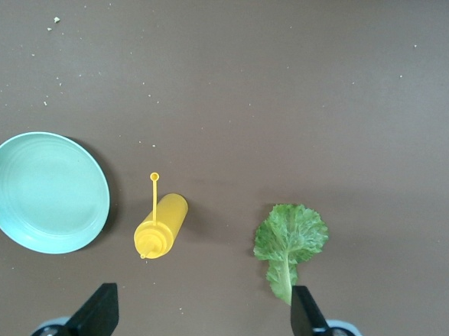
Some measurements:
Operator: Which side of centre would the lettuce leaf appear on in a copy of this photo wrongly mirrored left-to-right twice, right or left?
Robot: right
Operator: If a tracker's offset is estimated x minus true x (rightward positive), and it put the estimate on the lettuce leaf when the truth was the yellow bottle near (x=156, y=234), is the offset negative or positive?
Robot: positive
